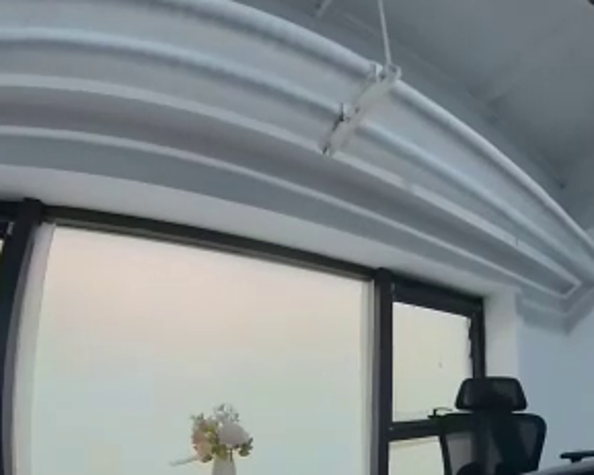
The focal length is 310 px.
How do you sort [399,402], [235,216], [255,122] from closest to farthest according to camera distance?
[255,122] → [235,216] → [399,402]

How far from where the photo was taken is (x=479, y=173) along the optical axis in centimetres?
126.6

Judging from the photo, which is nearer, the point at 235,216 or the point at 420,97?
the point at 420,97

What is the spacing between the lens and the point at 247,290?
144.8 cm

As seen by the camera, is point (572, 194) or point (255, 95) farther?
point (572, 194)

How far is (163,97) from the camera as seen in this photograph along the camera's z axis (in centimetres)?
108.0

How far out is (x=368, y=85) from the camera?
94.1 cm

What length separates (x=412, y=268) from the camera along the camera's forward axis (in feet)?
5.311

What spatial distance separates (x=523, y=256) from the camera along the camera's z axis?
1.785 m

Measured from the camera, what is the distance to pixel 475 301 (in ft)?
6.303

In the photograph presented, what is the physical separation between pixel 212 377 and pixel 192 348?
0.151m

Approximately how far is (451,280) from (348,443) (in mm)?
1127

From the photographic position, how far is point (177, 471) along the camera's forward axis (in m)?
1.000

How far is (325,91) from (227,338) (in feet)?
3.389

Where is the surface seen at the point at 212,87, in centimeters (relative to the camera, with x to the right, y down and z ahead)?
(-26.5, -47.6, 100.3)

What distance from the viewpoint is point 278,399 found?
1278 millimetres

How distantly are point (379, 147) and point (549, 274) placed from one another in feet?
6.267

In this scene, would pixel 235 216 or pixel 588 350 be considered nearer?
pixel 235 216

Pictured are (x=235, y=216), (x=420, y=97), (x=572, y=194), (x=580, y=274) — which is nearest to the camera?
(x=420, y=97)

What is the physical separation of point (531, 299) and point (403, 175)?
5.068 ft

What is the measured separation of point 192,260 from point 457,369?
170.5 centimetres

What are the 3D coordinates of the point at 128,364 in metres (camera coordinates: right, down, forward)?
(-0.701, 0.467, 1.134)

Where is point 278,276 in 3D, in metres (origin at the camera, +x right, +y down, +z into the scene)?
(-0.092, 0.187, 1.537)
